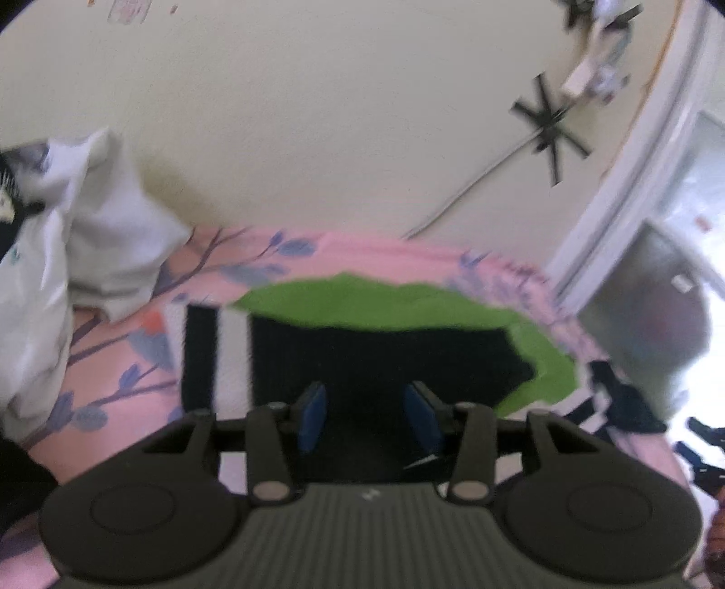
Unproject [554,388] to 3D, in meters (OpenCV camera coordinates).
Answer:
(0.186, 0.081, 0.300)

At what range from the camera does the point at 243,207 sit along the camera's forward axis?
301mm

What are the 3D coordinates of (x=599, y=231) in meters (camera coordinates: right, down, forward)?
(0.446, -0.154, 0.537)

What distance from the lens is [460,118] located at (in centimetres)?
32.4

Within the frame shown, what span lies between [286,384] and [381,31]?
30.0cm

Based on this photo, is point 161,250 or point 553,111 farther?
point 553,111

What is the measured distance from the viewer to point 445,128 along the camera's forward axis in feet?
1.07

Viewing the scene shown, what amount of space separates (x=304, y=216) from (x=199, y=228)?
0.364 ft

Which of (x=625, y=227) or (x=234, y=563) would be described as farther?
(x=625, y=227)

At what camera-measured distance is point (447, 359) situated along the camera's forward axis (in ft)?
0.88

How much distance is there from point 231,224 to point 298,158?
0.304ft

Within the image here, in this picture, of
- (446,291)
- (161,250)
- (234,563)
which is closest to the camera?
(234,563)

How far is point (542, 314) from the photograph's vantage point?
1.596 ft

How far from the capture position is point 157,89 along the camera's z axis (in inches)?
7.18

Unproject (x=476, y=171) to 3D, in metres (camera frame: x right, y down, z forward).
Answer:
(0.134, -0.176, 0.388)

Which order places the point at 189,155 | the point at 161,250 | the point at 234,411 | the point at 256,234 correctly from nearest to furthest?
the point at 234,411 < the point at 161,250 < the point at 189,155 < the point at 256,234

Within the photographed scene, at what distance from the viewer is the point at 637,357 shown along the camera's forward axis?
0.49 metres

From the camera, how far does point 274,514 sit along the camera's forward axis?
52mm

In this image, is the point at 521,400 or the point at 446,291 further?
the point at 446,291

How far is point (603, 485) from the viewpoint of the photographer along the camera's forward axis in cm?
5.2

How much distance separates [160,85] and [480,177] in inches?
14.82

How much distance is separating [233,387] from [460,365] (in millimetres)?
176

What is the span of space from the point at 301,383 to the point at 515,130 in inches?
15.50
